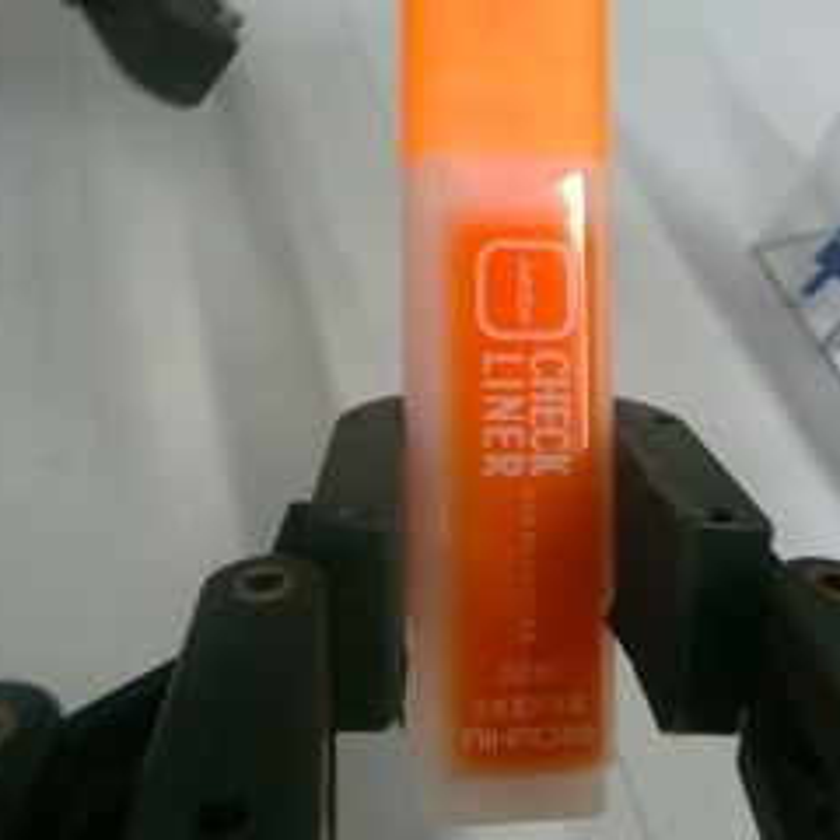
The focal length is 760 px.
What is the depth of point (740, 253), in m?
0.24
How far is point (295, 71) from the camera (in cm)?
25.3
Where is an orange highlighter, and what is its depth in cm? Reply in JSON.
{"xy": [502, 61], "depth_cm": 8.1}
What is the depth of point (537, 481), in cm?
8.2
